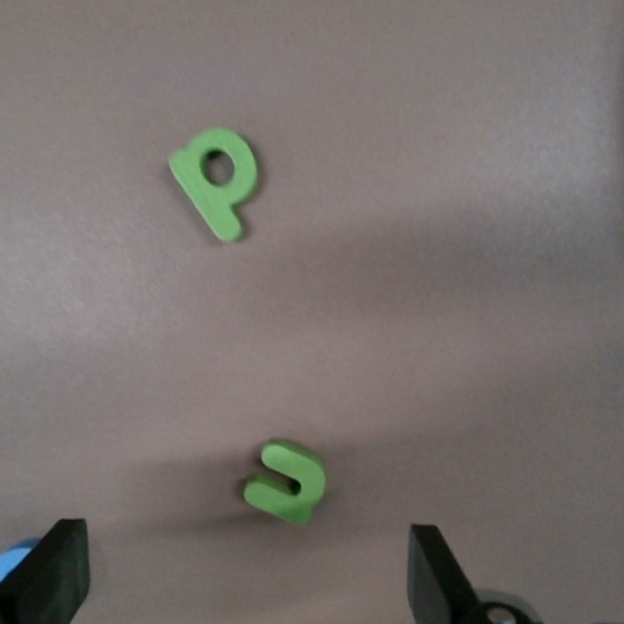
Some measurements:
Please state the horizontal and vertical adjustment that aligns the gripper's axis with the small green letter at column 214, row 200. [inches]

0.4 in left; 4.2 in up.

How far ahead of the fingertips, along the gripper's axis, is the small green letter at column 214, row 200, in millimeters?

17 mm.

